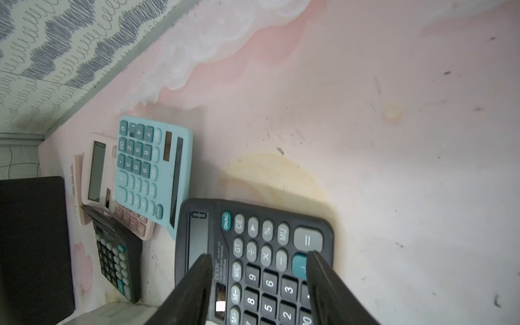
> If the image is split into two equal columns numbered 0 and 1 from the right, which holds the pink calculator at (96,168), column 0 or column 1?
column 1
> Suppose the image is rotated 180 degrees. Which of the loose light-blue calculator at (153,171) or the smaller black calculator at (118,261) would end up nearer the bottom edge?
the loose light-blue calculator
> Looking through the wrist camera, on which side of the gripper would you not find the smaller black calculator at (118,261): left or right?
right
